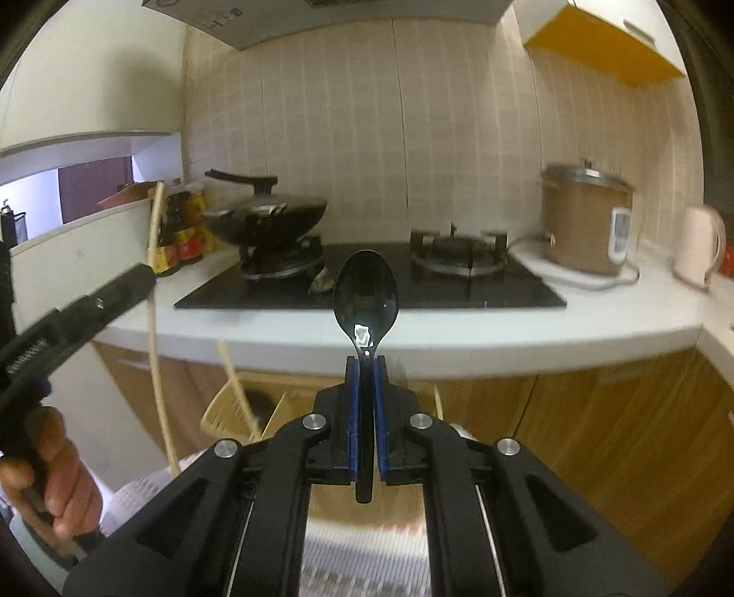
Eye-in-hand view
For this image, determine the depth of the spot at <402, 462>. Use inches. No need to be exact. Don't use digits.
three inches
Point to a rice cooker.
<583, 221>
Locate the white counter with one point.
<459, 340>
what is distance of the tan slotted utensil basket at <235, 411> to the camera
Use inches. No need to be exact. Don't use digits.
nine inches
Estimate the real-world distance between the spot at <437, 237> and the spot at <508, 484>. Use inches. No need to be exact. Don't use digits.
twenty-four inches
